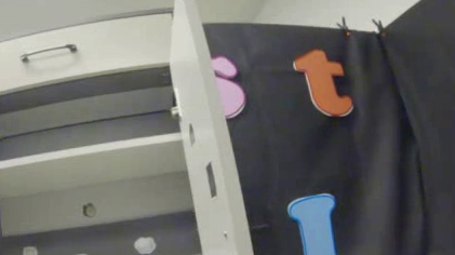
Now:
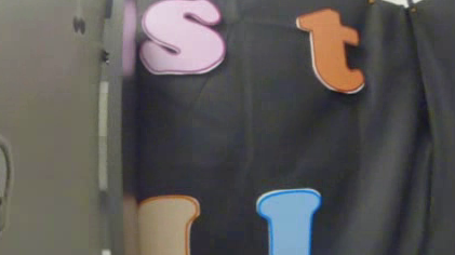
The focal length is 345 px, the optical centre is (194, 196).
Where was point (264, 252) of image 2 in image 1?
[299, 247]
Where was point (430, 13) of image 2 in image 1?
[397, 33]
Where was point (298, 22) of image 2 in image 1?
[295, 65]
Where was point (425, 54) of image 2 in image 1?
[398, 69]
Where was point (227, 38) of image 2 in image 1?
[245, 86]
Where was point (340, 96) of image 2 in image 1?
[337, 119]
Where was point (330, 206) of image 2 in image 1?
[343, 205]
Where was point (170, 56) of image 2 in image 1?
hidden
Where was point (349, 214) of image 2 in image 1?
[359, 209]
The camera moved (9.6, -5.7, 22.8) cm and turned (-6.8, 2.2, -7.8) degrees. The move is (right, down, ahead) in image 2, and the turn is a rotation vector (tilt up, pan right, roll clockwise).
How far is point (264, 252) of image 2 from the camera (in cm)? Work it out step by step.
In image 1: (299, 247)
Lens distortion: too large to triangulate
Depth by eye ≈ 75.4 cm
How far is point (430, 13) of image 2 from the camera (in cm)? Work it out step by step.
In image 1: (397, 33)
Lens distortion: too large to triangulate
Depth by eye ≈ 77.2 cm
